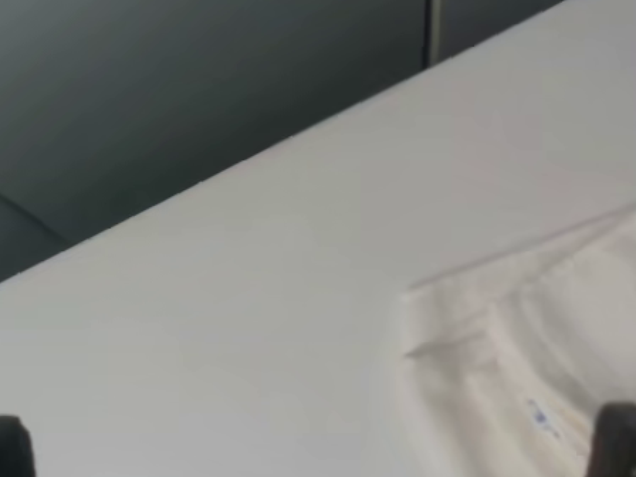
Input: Give me the direct distance from the small label located at x=540, y=420 to the point at x=196, y=315.
Output: 20.1 cm.
Input: Give me the direct distance from the point at x=436, y=440 to the point at x=379, y=144.
Output: 17.6 cm.
Input: Give me the direct distance from the point at x=10, y=209 to the point at x=530, y=46.
Output: 44.8 cm.
Input: Give me the direct distance from the point at x=41, y=188 to the point at x=61, y=386.
Output: 26.1 cm.
Input: Range to the small label located at x=540, y=420?
Output: 45.5 cm.
